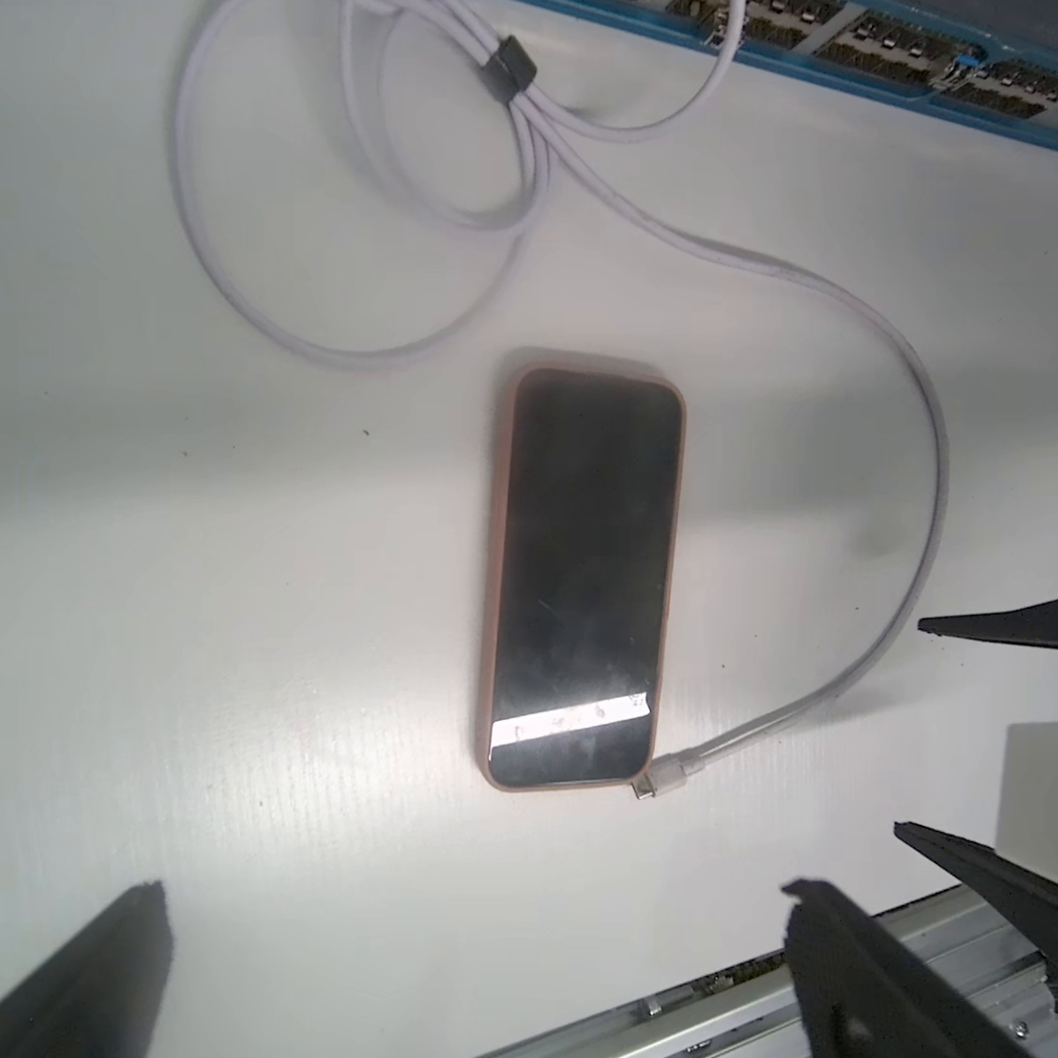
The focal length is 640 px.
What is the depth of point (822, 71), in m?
0.26
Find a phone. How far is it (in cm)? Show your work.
Position in the image: (588, 462)
Edges: (562, 786), (596, 372)
Apparent size = √((596 − 562)² + (786 − 372)²) = 415 px
True size ≈ 14.8 cm
Distance = focal length × true size ÷ apparent size = 640 × 14.8 ÷ 415 = 22.8 cm
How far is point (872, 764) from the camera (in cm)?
31.2
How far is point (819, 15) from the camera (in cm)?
23.4
